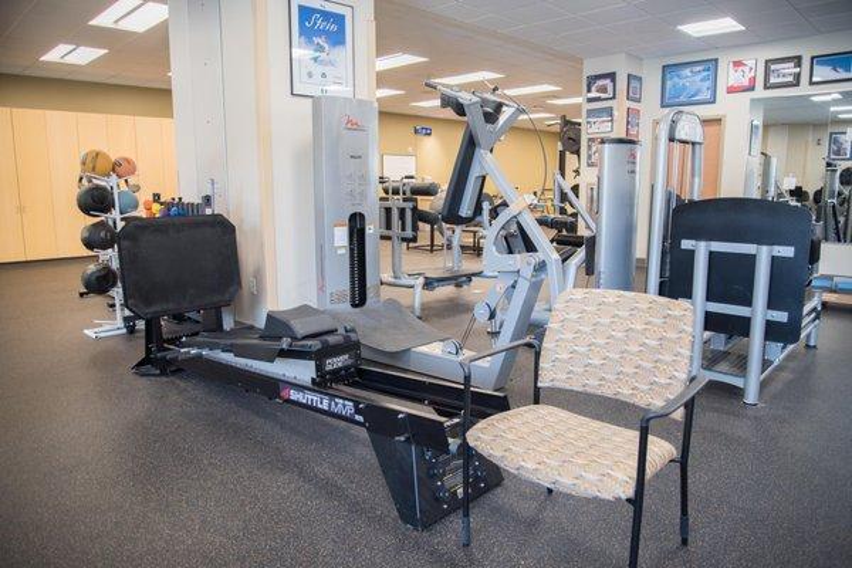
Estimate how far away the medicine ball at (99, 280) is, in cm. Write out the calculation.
Edges: (80, 278), (118, 278)
Physical span ≈ 31.5 cm
Span in pixels = 118 - 80 = 38 px
Focal length ≈ 570 px
Distance from the camera = focal length · physical span / span in pixels = 570 · 31.5 / 38 = 472.5 cm
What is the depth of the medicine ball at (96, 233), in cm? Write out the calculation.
Edges: (80, 236), (116, 236)
Physical span ≈ 30.3 cm
Span in pixels = 116 - 80 = 36 px
Distance from the camera = focal length · physical span / span in pixels = 570 · 30.3 / 36 = 479.8 cm
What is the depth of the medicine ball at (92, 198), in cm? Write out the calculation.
Edges: (75, 200), (113, 200)
Physical span ≈ 31.8 cm
Span in pixels = 113 - 75 = 38 px
Distance from the camera = focal length · physical span / span in pixels = 570 · 31.8 / 38 = 477.0 cm
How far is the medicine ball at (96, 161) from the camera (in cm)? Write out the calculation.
Edges: (80, 163), (113, 163)
Physical span ≈ 30.5 cm
Span in pixels = 113 - 80 = 33 px
Distance from the camera = focal length · physical span / span in pixels = 570 · 30.5 / 33 = 526.8 cm
